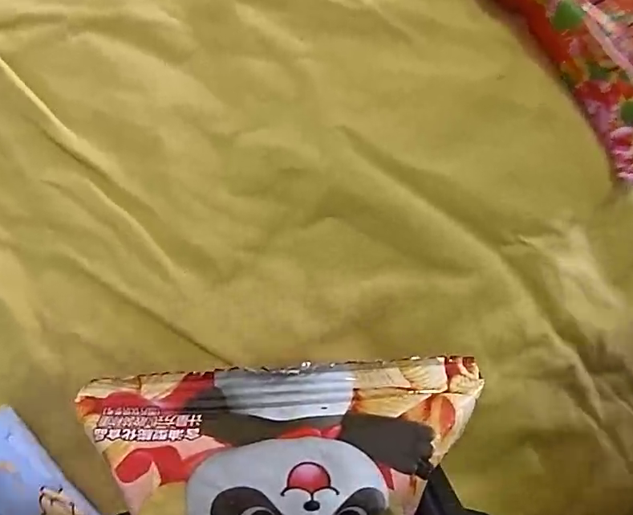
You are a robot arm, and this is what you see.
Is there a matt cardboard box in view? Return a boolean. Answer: False
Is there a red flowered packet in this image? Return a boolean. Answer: True
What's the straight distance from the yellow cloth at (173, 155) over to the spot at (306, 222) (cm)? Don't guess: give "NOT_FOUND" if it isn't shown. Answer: 4.5
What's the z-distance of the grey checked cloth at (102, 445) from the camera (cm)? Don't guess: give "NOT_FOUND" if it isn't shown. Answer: NOT_FOUND
